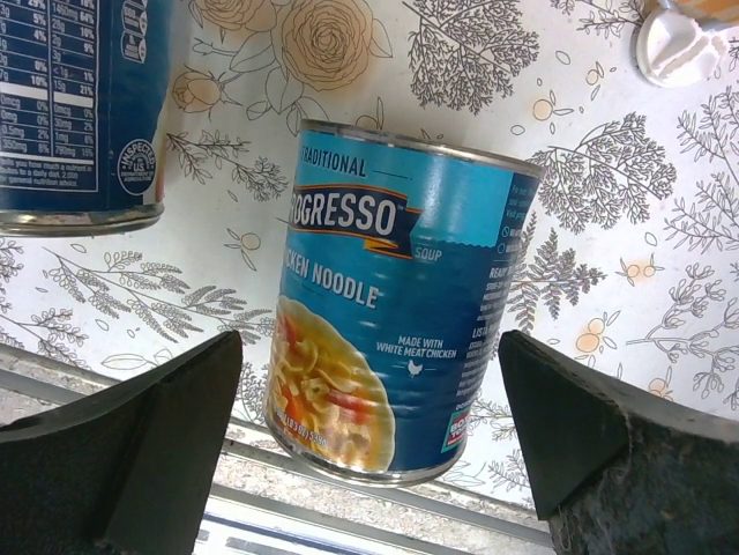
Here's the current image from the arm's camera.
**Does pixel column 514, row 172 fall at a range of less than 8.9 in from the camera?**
yes

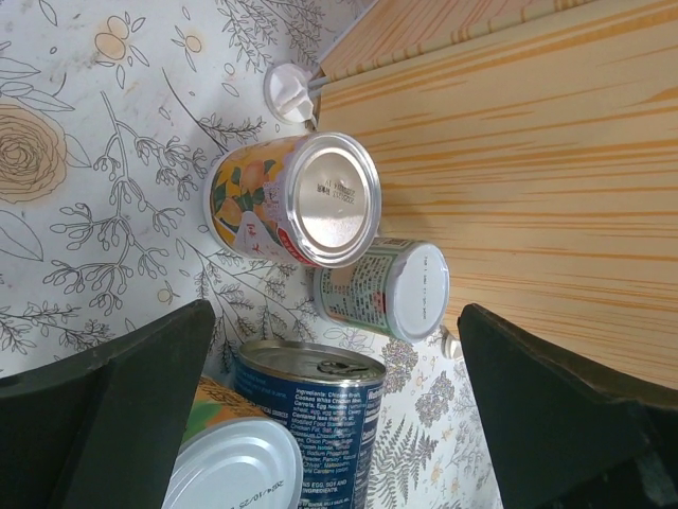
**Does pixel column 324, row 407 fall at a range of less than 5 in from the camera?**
no

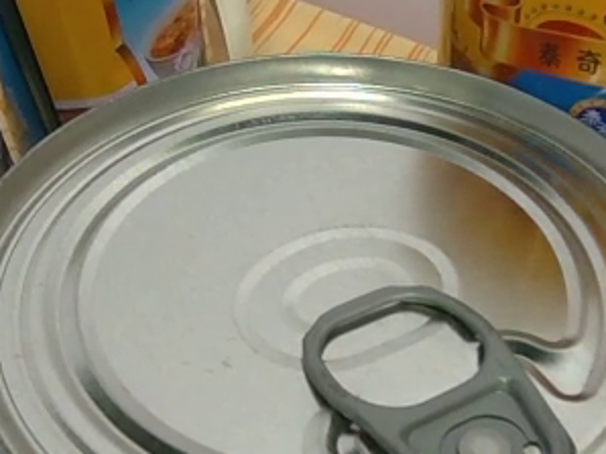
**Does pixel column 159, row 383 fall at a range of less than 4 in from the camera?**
yes

